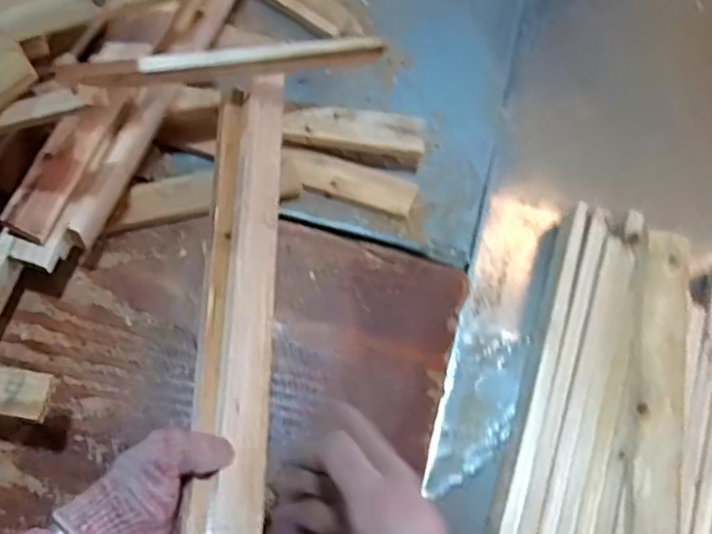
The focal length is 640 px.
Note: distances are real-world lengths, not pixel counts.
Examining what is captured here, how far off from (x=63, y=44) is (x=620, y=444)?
0.632m

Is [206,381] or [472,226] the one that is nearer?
[206,381]

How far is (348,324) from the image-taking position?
638 mm

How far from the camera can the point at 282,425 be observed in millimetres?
598

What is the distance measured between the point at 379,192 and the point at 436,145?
93 millimetres

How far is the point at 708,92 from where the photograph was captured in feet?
2.788

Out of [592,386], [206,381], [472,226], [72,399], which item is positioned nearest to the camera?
[206,381]

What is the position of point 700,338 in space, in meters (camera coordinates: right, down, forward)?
(0.310, 0.068, 0.655)

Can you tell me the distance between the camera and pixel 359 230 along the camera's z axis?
682 mm

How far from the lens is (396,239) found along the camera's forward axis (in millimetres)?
681

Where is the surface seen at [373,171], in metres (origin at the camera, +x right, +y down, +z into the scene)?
(0.014, -0.100, 0.695)

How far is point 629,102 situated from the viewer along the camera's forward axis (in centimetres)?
82.0

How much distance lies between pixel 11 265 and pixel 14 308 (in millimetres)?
55

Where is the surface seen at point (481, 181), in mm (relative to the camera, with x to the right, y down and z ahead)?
(129, -90, 724)

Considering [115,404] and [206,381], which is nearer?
[206,381]

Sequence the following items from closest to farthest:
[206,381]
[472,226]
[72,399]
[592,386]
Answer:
[206,381] → [72,399] → [592,386] → [472,226]

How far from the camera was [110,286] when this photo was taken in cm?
60.5

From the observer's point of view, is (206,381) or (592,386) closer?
(206,381)

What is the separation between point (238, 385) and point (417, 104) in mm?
409

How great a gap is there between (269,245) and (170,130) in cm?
19.1

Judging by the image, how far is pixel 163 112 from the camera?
0.640 metres

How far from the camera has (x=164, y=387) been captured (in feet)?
1.927

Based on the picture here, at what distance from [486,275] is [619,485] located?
0.732ft
